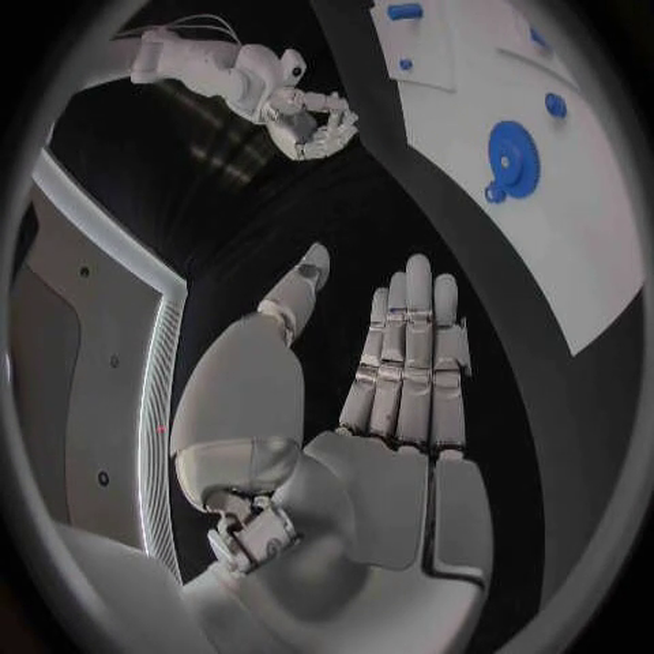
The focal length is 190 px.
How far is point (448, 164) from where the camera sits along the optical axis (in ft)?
0.657

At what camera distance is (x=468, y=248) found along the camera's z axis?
0.847 feet

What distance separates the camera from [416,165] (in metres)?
0.308

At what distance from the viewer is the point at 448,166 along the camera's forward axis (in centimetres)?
20.4

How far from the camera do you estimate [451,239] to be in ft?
0.997

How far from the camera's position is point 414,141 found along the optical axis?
0.257 m

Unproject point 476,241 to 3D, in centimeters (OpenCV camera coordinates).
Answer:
(23.3, -10.9, 22.6)

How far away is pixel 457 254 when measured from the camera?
30.5cm

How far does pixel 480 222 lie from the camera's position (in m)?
0.197

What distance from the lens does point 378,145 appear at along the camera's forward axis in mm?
450

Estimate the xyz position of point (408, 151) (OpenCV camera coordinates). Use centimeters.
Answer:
(17.1, -30.8, 31.1)

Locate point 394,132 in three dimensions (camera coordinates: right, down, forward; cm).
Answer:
(14.9, -36.0, 31.8)
